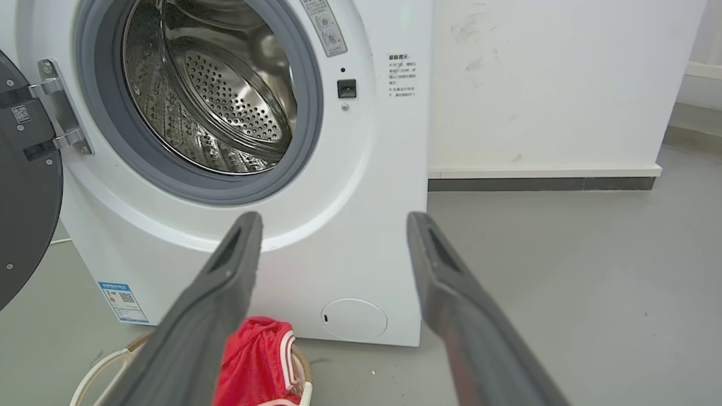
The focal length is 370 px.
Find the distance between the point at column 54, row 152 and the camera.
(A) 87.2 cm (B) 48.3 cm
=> (B)
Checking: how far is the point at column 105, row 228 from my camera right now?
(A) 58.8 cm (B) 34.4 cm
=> (A)
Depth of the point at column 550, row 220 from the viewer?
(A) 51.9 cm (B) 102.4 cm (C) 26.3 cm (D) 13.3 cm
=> (B)
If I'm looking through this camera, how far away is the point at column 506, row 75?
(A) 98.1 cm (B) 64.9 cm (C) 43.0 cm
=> (A)
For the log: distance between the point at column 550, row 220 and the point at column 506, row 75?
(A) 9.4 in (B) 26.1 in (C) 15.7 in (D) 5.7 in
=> (C)
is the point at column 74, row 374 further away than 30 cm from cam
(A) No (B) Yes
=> (B)
